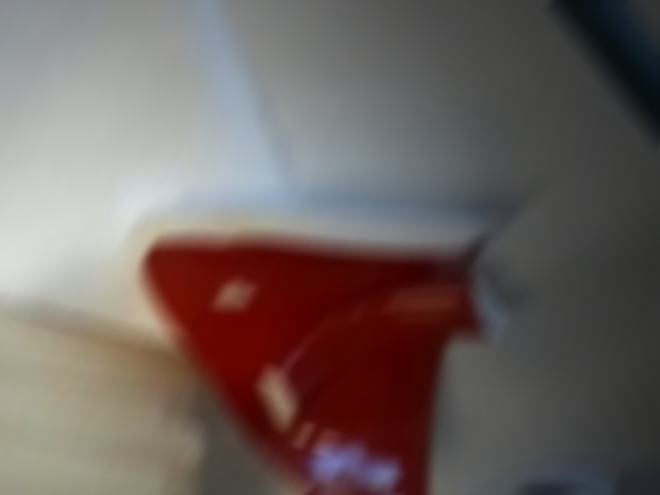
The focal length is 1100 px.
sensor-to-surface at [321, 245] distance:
9.2 inches
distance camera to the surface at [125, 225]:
9.8 inches
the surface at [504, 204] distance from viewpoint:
10.1 inches
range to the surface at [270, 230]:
9.2 inches
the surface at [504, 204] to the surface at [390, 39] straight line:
2.0 inches
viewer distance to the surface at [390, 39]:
9.1 inches
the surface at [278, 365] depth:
10.0 inches
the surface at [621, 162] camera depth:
9.9 inches
